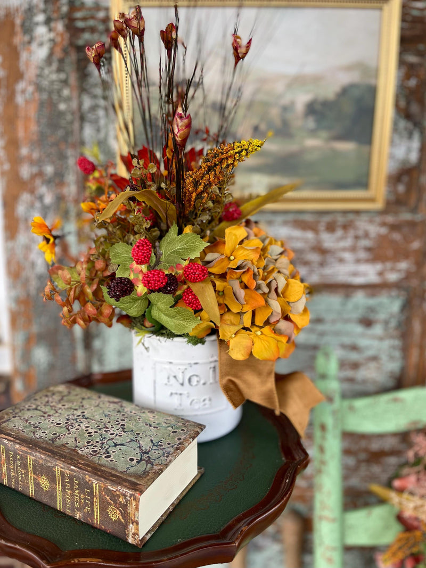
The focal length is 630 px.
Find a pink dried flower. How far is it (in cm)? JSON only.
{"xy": [181, 127], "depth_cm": 65.8}
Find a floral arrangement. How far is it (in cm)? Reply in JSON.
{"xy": [177, 219], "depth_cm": 77.5}
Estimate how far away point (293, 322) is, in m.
0.769
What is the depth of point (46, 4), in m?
1.088
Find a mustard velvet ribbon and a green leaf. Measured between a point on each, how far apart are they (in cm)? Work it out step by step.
Mustard velvet ribbon: pixel (267, 387), depth ≈ 77.1 cm
Green leaf: pixel (146, 198), depth ≈ 72.5 cm
Difference in the image plane ≈ 26.6 cm
Depth difference = 77.1 − 72.5 = 4.6 cm
Total distance = √(difference in the image plane² + depth difference²) = √(26.6² + 4.6²) = 27.0 cm
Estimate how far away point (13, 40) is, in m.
1.099
